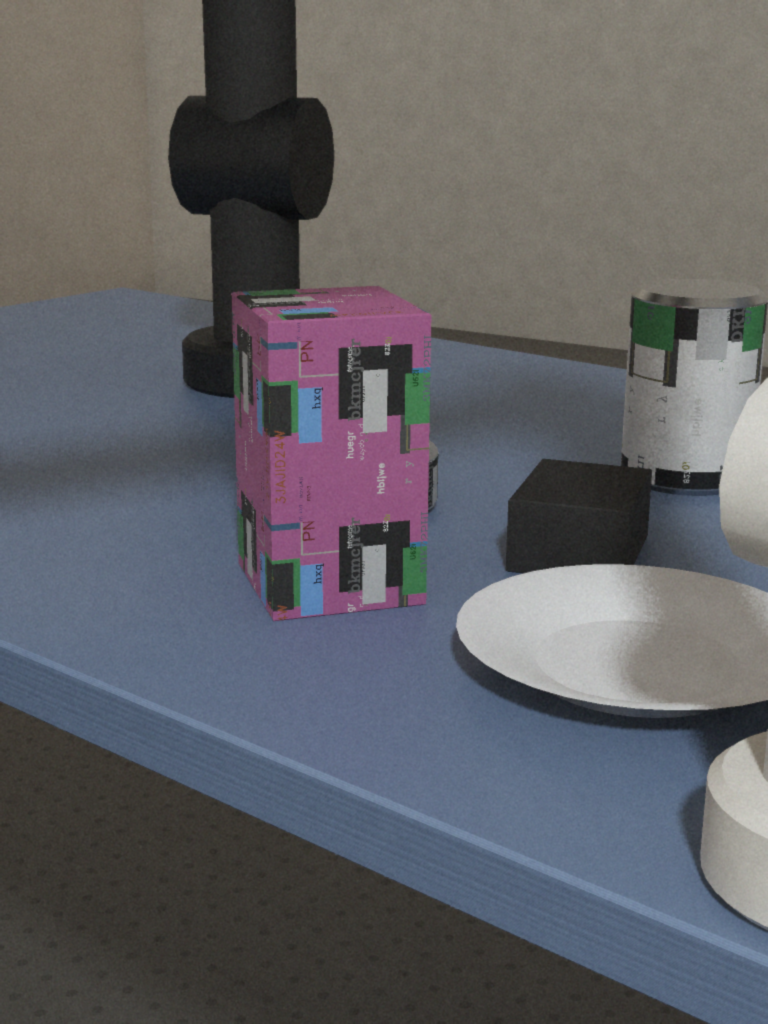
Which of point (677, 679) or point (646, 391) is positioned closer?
point (677, 679)

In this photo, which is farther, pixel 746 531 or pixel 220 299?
pixel 220 299

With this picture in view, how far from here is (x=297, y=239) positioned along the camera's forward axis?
1006 millimetres

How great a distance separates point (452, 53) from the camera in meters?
4.38

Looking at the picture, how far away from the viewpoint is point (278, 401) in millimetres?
586

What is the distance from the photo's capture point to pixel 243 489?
0.66 meters

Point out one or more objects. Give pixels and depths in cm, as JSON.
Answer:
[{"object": "box", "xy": [577, 516], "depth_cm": 65.6}, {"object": "plate", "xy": [625, 637], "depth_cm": 59.3}]

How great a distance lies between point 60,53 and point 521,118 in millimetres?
1527

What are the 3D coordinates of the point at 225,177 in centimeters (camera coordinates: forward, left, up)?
(96.4, 10.7, 22.6)

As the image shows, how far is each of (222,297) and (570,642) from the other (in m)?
0.50

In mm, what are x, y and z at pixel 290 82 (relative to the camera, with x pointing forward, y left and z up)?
(965, 63, 291)

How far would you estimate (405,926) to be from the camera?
151.1 cm

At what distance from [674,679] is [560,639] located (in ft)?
0.18

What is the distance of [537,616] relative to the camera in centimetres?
60.1

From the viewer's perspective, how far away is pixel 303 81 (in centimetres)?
467.5

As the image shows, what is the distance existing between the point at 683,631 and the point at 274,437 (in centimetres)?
19.0

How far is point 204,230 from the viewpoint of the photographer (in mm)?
5044

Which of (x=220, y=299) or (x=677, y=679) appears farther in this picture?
(x=220, y=299)
